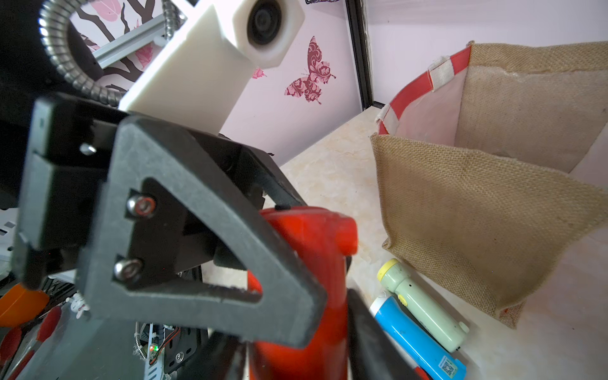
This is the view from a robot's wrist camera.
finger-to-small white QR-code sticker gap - 6 centimeters
